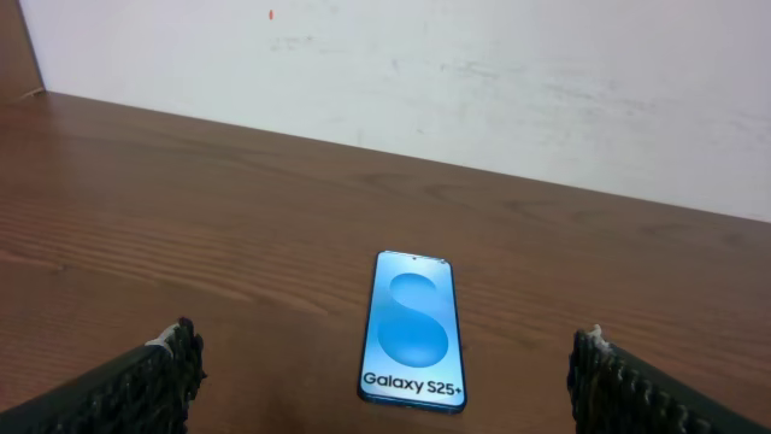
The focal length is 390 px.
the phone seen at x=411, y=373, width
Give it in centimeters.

Looks like 7.3 cm.

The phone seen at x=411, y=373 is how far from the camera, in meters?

Roughly 0.276 m from the viewpoint.

